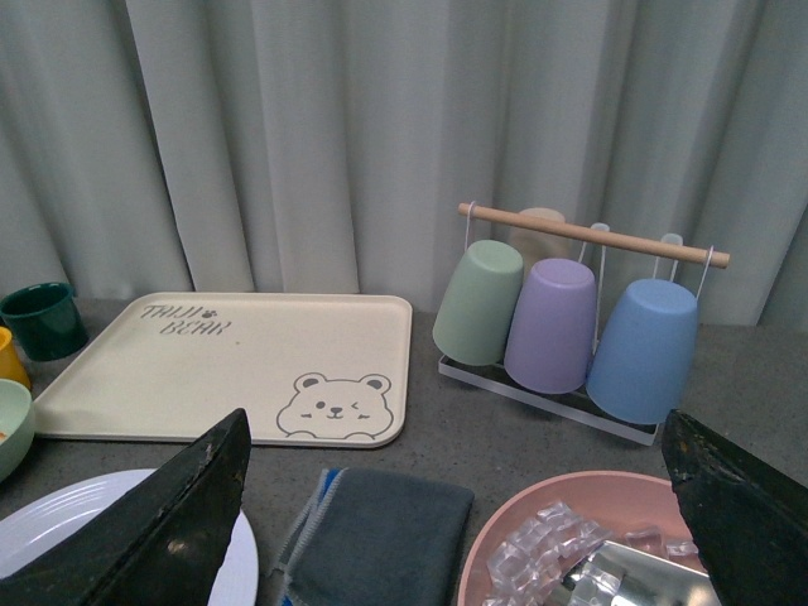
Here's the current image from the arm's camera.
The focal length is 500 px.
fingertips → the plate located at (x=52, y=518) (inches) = 17.2
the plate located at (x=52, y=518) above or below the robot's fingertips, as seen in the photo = below
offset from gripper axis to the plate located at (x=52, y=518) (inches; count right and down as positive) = [-11.4, 10.8]
